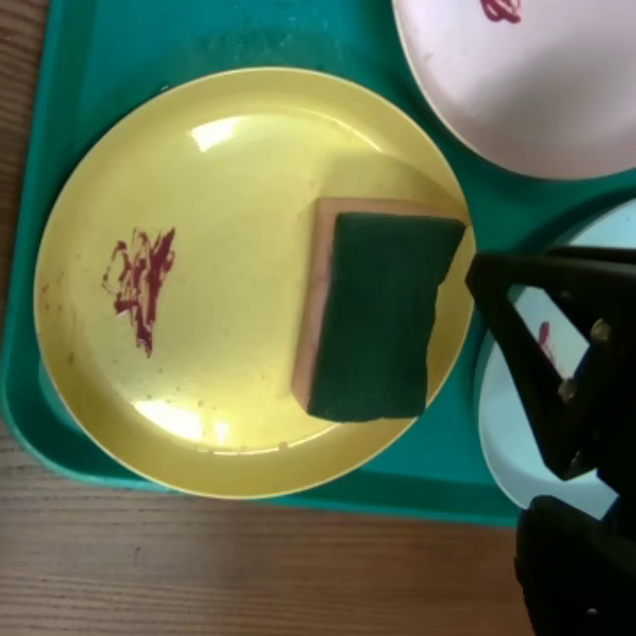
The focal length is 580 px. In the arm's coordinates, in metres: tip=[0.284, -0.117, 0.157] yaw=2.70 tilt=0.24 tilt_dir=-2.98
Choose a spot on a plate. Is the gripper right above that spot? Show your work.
Plate: at (175, 246)
Where the gripper would land: (165, 279)
Gap right in the image ≈ 0.005 m
Gap up in the image ≈ 0.015 m
Image right, in the arm's axes = (cos(yaw), sin(yaw)) = (cos(2.70), sin(2.70)) = (-0.904, 0.427)
Image up, in the arm's axes = (-sin(yaw), cos(yaw)) = (-0.427, -0.904)
Move = gap right · image right + gap up · image up = 0.005 · (-0.904, 0.427) + 0.015 · (-0.427, -0.904) = (-0.011, -0.011) m
Goal = tip + move = (0.284, -0.117) + (-0.011, -0.011) = (0.273, -0.128) m
Distance to move = √((-0.011)² + (-0.011)²) = 0.016 m
Lined up (within 0.02 m)? 0.016 < 0.02, so yes
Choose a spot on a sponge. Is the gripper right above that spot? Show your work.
Sponge: at (387, 241)
Where the gripper would land: (165, 279)
Gap right in the image ≈ 0.085 m
Gap up in the image ≈ 0.020 m
Image right, in the arm's axes = (cos(yaw), sin(yaw)) = (cos(2.70), sin(2.70)) = (-0.904, 0.427)
Image up, in the arm's axes = (-sin(yaw), cos(yaw)) = (-0.427, -0.904)
Move = gap right · image right + gap up · image up = 0.085 · (-0.904, 0.427) + 0.020 · (-0.427, -0.904) = (-0.085, 0.018) m
Goal = tip + move = (0.284, -0.117) + (-0.085, 0.018) = (0.199, -0.099) m
Distance to move = √((-0.085)² + 0.018²) = 0.087 m
Lined up (within 0.02 m)? 0.087 ≥ 0.02, so no
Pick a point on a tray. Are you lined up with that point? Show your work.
Tray: at (128, 46)
Where the gripper would land: (165, 279)
Gap right in the image ≈ -0.011 m
Gap up in the image ≈ 0.091 m
Image right, in the arm's axes = (cos(yaw), sin(yaw)) = (cos(2.70), sin(2.70)) = (-0.904, 0.427)
Image up, in the arm's axes = (-sin(yaw), cos(yaw)) = (-0.427, -0.904)
Move = gap right · image right + gap up · image up = -0.011 · (-0.904, 0.427) + 0.091 · (-0.427, -0.904) = (-0.029, -0.087) m
Goal = tip + move = (0.284, -0.117) + (-0.029, -0.087) = (0.255, -0.204) m
Distance to move = √((-0.029)² + (-0.087)²) = 0.092 m
Lined up (within 0.02 m)? 0.092 ≥ 0.02, so no
